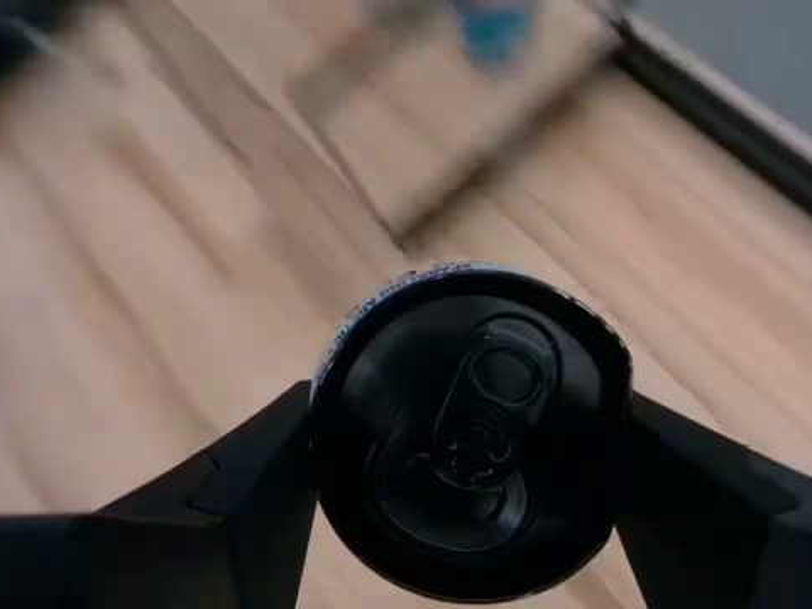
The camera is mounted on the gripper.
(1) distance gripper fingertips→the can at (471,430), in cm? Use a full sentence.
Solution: The straight-line distance between the gripper tips and the can at (471,430) is 1.9 cm.
